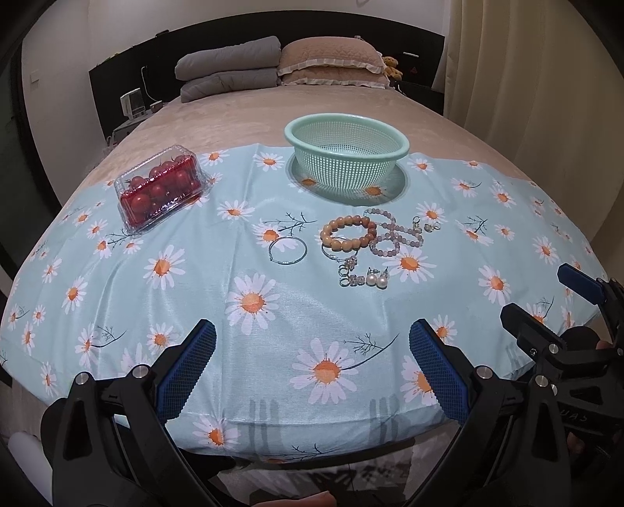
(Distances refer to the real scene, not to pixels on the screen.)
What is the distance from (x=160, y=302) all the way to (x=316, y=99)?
929mm

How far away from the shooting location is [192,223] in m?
0.313

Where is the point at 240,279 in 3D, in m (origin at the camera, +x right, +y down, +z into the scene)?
(-0.076, 0.027, 0.250)

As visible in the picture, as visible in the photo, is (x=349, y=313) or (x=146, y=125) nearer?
(x=349, y=313)

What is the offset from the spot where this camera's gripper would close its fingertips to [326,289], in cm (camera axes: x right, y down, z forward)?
(1.6, 0.2, 11.6)

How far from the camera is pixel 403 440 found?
0.175 metres

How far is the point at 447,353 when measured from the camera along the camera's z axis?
77 mm

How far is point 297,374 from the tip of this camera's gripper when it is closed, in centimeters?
10.1

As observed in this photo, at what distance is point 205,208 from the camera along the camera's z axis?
0.337 metres

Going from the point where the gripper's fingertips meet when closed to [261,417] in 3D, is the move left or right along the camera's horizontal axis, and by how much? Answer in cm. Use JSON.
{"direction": "left", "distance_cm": 4.5}

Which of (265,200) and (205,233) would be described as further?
(265,200)

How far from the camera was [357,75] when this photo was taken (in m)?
1.159

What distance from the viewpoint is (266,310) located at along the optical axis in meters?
0.229

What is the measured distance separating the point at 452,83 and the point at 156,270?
6.442ft

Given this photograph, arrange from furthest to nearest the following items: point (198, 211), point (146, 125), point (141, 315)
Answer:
point (146, 125), point (198, 211), point (141, 315)

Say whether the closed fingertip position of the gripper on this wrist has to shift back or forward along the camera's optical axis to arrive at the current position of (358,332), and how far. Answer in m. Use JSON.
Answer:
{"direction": "forward", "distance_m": 0.087}

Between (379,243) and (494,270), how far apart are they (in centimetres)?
17.5

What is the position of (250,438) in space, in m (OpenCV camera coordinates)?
(-0.055, 0.169, 0.166)

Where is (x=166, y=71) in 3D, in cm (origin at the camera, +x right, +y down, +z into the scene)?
(-108.9, -136.9, 115.8)

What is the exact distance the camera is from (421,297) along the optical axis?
0.240 meters

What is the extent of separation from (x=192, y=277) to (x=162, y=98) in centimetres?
191.5

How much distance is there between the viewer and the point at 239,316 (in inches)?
8.82

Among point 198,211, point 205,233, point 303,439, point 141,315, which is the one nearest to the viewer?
point 303,439

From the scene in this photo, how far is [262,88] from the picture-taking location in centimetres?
114.8

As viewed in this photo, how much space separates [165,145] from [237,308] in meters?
0.609

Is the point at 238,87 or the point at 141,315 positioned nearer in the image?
the point at 141,315

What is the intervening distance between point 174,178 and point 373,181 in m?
0.317
